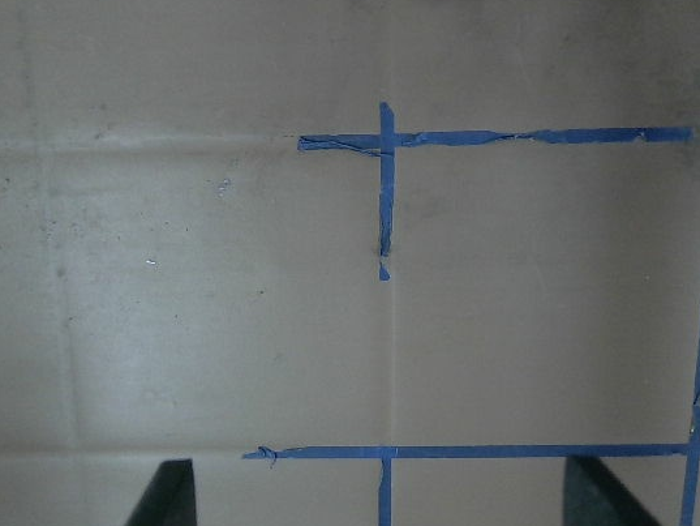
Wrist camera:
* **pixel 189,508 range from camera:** 14.0 cm
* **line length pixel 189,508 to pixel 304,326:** 31.9 cm
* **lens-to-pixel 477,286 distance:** 45.2 cm
